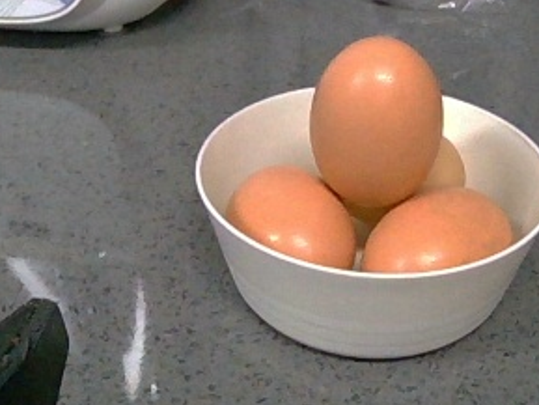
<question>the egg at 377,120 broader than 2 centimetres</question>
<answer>Yes.</answer>
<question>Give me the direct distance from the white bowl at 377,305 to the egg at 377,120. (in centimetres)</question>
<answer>5.6 centimetres.</answer>
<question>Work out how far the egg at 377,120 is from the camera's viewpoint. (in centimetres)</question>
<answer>22.9 centimetres.</answer>
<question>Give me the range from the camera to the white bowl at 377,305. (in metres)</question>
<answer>0.214 metres.</answer>
